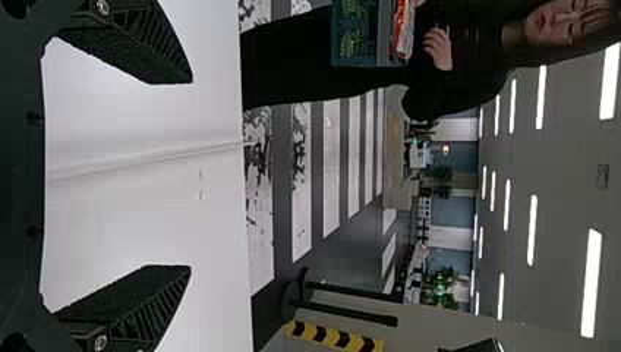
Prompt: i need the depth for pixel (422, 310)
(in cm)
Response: I'd estimate 284.5 centimetres.

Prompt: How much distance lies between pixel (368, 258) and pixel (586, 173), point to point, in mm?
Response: Straight line: 3185 millimetres.

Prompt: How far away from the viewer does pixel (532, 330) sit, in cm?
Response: Its depth is about 252.7 centimetres.

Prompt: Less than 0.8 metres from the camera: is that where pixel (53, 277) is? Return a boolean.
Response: true

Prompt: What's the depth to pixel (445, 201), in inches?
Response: The camera is 469.4 inches from pixel (445, 201).

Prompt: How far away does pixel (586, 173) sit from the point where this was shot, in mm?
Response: Approximately 3613 millimetres.

